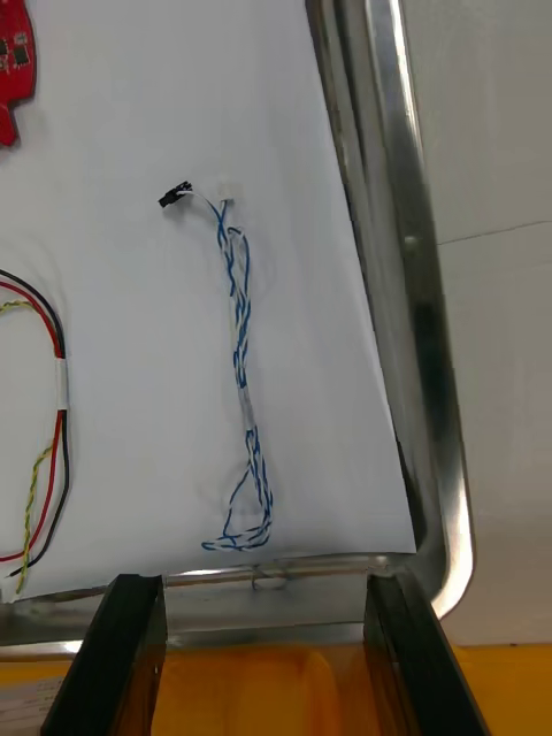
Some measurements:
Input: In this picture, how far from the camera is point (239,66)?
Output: Around 6.7 inches.
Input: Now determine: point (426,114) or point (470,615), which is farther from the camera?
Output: Point (470,615).
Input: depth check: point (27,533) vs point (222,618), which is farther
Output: Point (27,533).
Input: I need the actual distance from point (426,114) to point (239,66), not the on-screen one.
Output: Around 2.9 inches.
